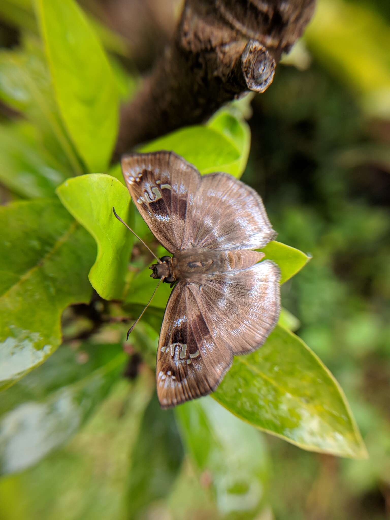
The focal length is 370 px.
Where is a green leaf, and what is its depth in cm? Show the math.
Position in the image: (291, 397)
Edge pixels: (234, 358), (365, 451)
Apparent size = sqrt((365 - 234)^2 + (451 - 358)^2) = 161 px
True size ≈ 2.6 cm
Distance = focal length * true size / apparent size = 370 * 2.6 / 161 = 6.0 cm
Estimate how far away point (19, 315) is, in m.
0.055
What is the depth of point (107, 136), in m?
0.078
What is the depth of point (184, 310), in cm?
6.3
